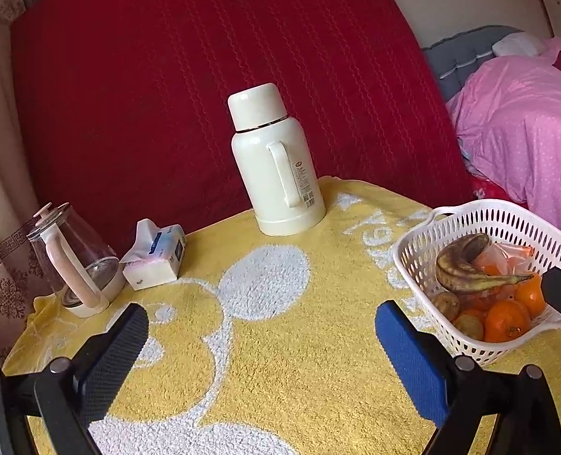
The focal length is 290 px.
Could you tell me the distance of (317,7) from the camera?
2.896 ft

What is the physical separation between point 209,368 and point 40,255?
366 mm

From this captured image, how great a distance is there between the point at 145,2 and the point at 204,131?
640mm

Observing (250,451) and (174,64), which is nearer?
(250,451)

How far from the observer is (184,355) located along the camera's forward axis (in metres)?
0.291

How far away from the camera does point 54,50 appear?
0.730m

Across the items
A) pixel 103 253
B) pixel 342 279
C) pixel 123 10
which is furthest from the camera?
pixel 123 10

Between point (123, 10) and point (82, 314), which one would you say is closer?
point (82, 314)

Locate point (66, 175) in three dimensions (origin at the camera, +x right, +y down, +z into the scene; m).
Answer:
(-0.821, -0.201, 0.860)

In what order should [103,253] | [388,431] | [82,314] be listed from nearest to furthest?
1. [388,431]
2. [82,314]
3. [103,253]

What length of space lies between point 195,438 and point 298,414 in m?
0.096

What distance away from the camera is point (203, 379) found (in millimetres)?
257

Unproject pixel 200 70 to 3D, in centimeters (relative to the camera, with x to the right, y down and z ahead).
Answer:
(-27.7, -56.0, 87.4)

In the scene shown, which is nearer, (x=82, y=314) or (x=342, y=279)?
(x=342, y=279)

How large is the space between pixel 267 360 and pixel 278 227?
0.249 metres

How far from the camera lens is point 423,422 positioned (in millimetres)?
157

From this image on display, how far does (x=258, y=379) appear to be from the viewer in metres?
0.244

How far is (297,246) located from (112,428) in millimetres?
351

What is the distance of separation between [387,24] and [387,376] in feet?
4.204

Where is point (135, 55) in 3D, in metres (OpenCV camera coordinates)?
(-0.531, -0.643, 0.817)

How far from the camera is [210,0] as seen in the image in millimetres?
817

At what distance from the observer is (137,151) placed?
2.933 feet

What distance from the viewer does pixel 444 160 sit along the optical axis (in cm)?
103.2
